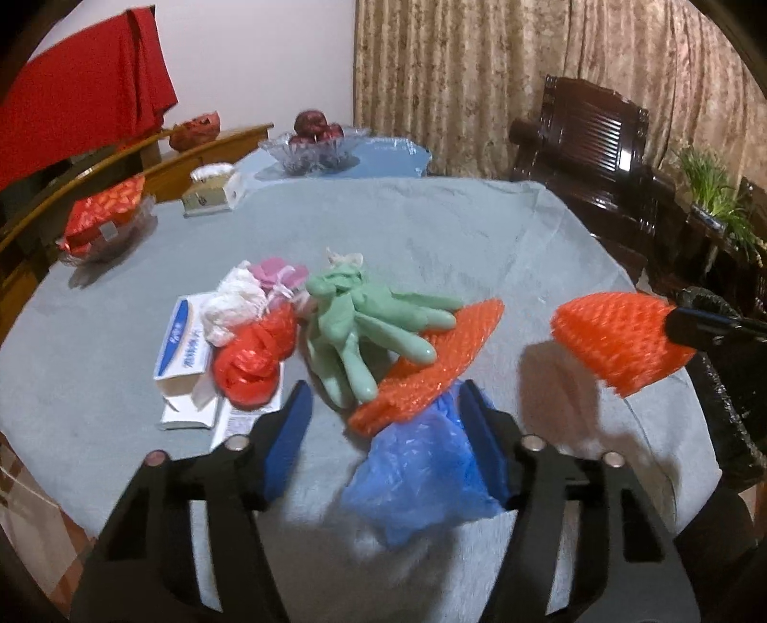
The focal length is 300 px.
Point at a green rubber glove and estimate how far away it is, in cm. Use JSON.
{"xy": [365, 326], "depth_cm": 18.4}
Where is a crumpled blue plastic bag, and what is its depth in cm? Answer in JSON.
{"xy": [417, 479], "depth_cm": 11.1}
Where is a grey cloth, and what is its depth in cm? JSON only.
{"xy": [384, 230], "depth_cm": 38.2}
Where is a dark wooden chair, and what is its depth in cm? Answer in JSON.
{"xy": [599, 158], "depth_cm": 122.9}
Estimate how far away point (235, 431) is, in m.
0.17
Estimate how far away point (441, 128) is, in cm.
191.7
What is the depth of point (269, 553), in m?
0.12
